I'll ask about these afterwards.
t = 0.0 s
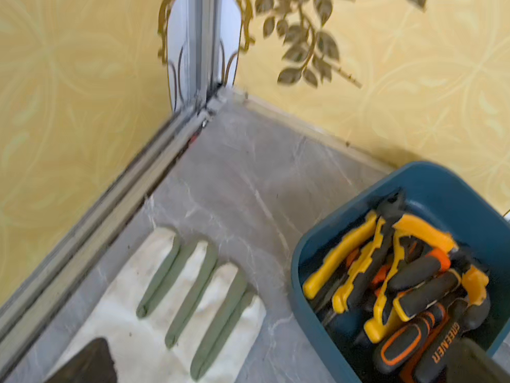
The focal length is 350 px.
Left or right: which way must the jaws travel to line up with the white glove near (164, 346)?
Left
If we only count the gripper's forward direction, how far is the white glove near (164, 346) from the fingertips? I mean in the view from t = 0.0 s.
Approx. 0.135m
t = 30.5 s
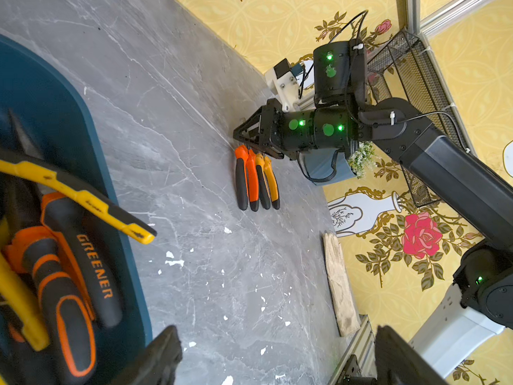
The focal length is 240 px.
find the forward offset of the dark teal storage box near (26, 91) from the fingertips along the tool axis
Approx. 0.127m
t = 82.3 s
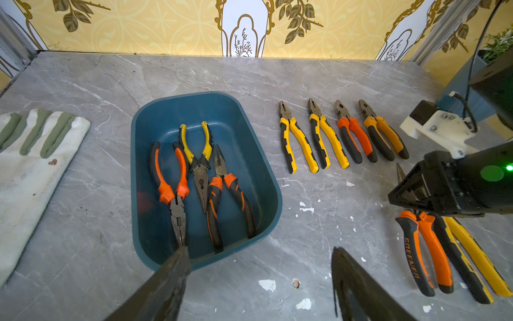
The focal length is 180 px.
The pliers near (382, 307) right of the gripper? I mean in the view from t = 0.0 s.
Yes
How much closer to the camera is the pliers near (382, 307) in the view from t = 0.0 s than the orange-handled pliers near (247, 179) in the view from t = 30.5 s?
0.134m
